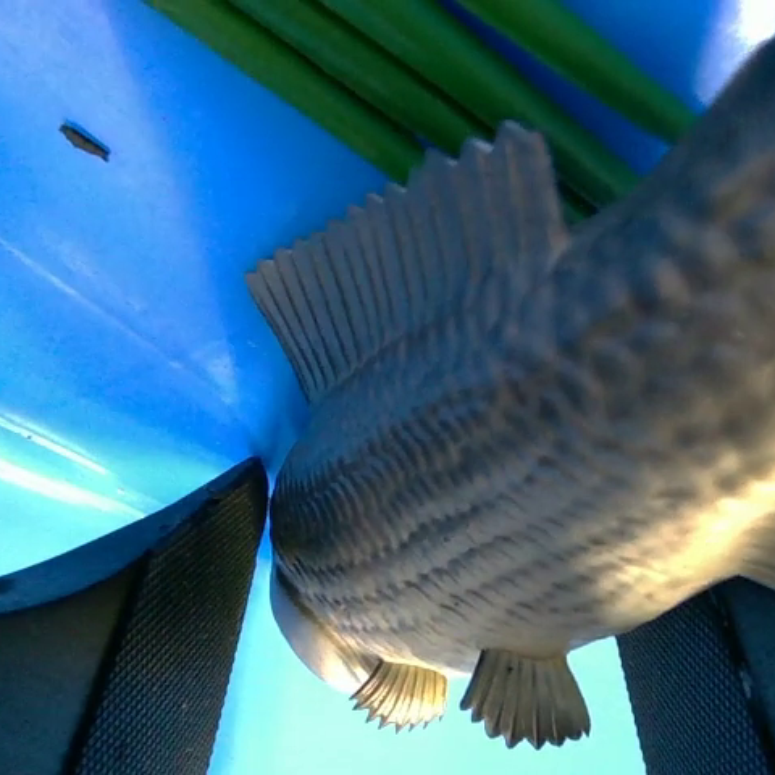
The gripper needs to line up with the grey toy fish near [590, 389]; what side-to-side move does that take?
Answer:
0.7 inches right, more or less.
